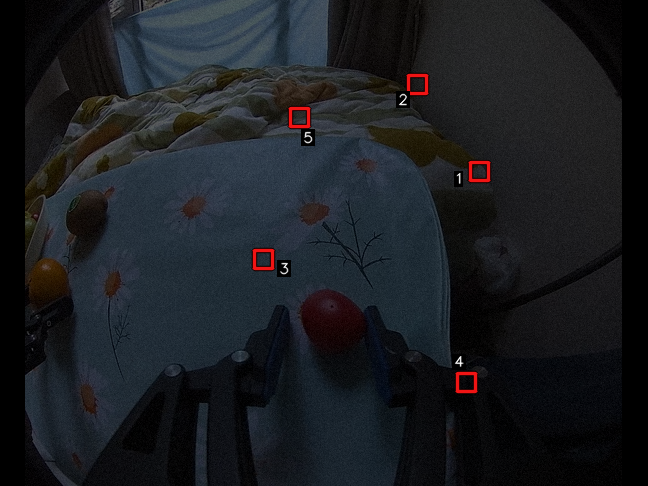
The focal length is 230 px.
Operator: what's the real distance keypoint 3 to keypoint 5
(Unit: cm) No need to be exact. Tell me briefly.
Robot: The vector from keypoint 3 to keypoint 5 has a length of 59 cm.
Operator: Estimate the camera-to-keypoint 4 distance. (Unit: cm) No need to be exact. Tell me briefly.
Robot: The z-distance from the camera to keypoint 4 is 6 cm.
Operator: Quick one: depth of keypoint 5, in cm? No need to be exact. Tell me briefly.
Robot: The camera sees keypoint 5 at a depth of 58 cm.
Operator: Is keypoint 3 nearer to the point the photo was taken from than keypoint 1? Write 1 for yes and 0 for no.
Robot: 1
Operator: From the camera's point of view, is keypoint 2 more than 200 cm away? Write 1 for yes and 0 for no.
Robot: 0
